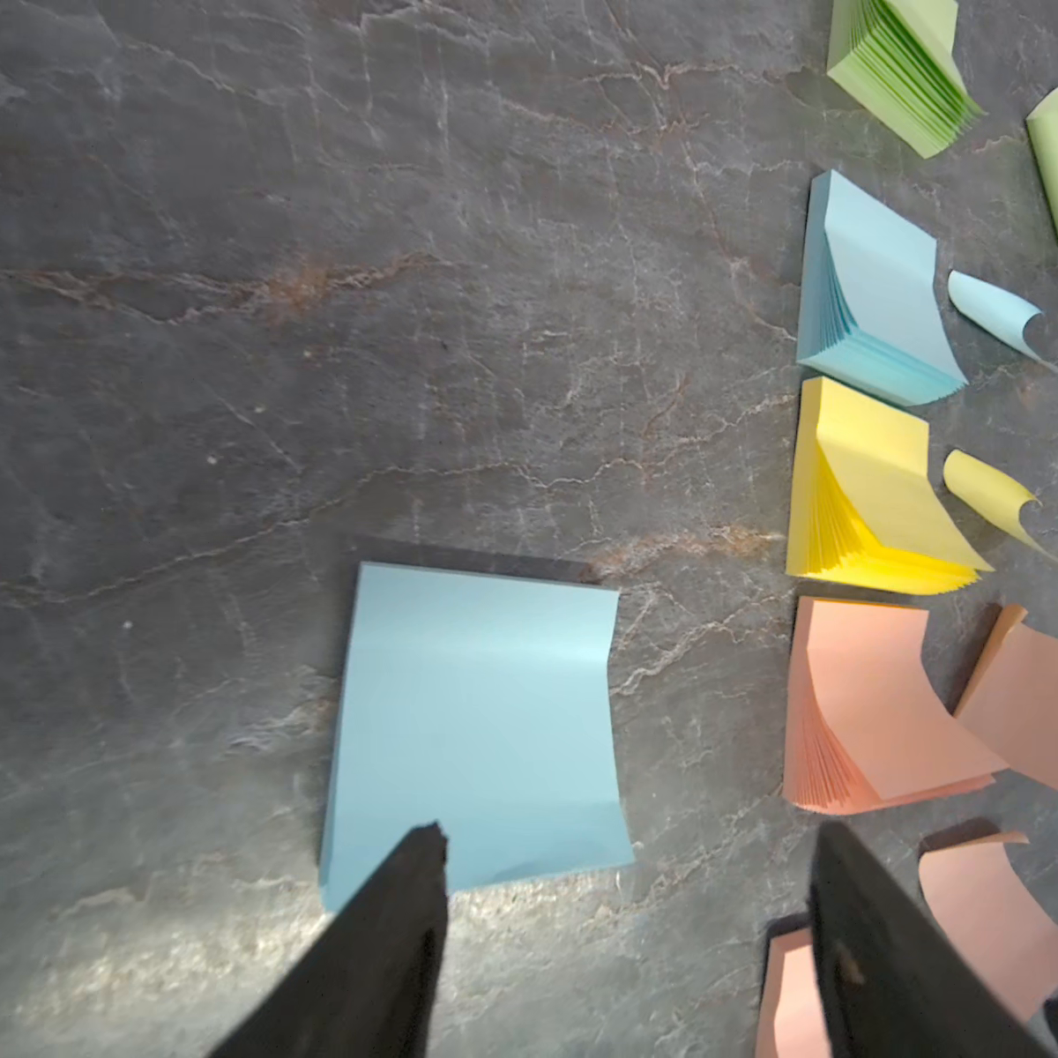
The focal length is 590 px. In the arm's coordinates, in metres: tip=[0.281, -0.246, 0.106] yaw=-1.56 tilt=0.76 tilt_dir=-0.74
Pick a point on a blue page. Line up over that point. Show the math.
Blue page: at (476, 740)
Where the gripper would land: (455, 734)
Offset right in the picture ≈ 0.006 m
Offset up in the picture ≈ -0.002 m
Picture right, in the arm's axes = (cos(yaw), sin(yaw)) = (cos(-1.56), sin(-1.56)) = (0.011, -1.000)
Picture up, in the arm's axes = (-sin(yaw), cos(yaw)) = (1.000, 0.011)
Move = offset right · picture right + offset up · picture up = 0.006 · (0.011, -1.000) + (-0.002) · (1.000, 0.011) = (-0.002, -0.006) m
Target = tip + move = (0.281, -0.246) + (-0.002, -0.006) = (0.279, -0.252) m
Distance to move = √((-0.002)² + (-0.006)²) = 0.006 m
Lined up already (within 0.02 m)? 0.006 < 0.02, so yes
